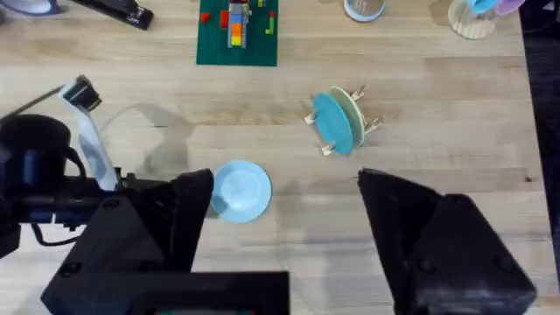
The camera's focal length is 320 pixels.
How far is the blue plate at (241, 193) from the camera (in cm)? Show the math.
Physical size ≈ 11.4 cm
Edges: (237, 222), (246, 161)
Apparent size = √((246 - 237)² + (222 - 161)²) = 62 px
Distance = focal length × physical size / apparent size = 320 × 11.4 / 62 = 58.8 cm
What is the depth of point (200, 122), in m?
0.62
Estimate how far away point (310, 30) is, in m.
0.65
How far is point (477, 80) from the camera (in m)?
0.64
